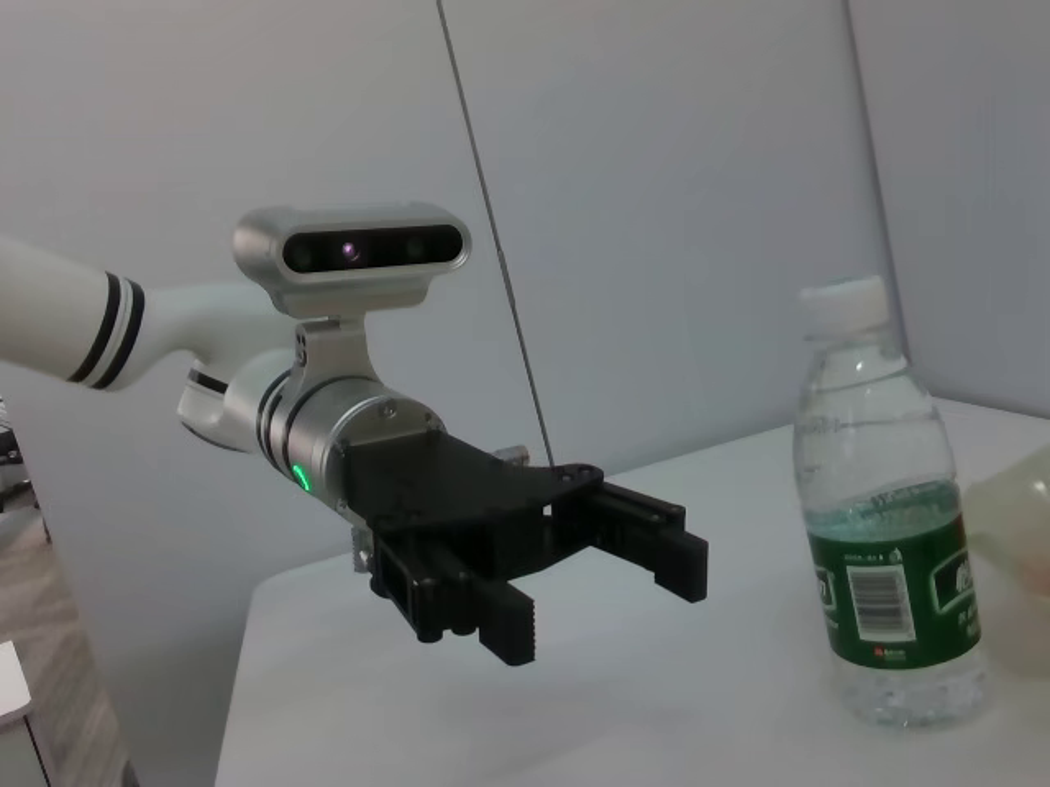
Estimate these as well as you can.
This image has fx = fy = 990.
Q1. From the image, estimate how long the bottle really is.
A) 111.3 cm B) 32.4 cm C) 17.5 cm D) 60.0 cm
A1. C

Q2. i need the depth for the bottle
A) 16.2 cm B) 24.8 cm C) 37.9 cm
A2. C

